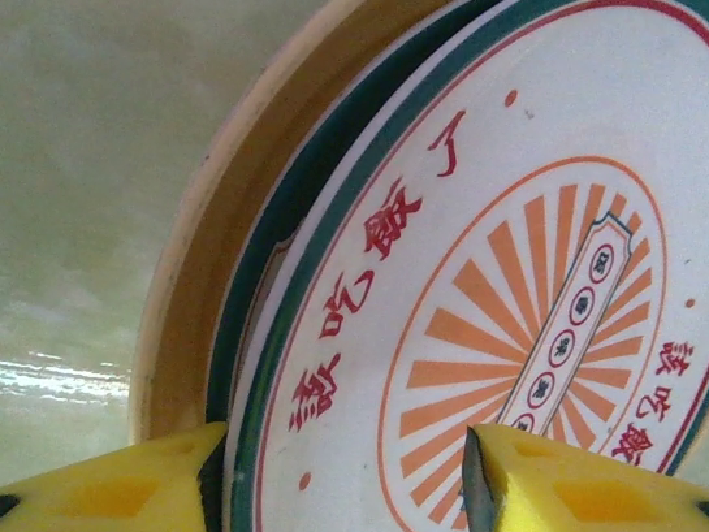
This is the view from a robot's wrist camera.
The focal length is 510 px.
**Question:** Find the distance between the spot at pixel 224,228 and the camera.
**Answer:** 9.6 cm

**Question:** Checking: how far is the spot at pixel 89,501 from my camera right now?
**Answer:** 7.0 cm

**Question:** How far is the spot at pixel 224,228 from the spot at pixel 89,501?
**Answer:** 4.9 cm

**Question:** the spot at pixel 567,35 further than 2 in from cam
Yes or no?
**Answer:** yes

